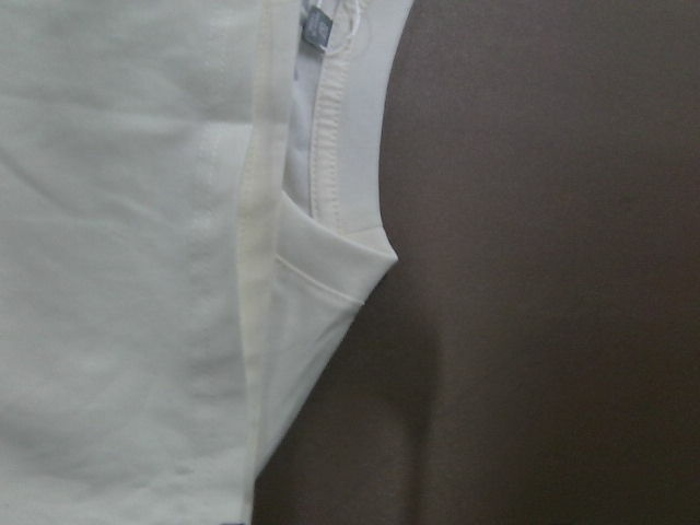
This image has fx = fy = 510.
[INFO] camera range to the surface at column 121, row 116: 19.1 cm
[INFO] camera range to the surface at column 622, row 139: 22.4 cm
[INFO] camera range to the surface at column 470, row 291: 20.7 cm
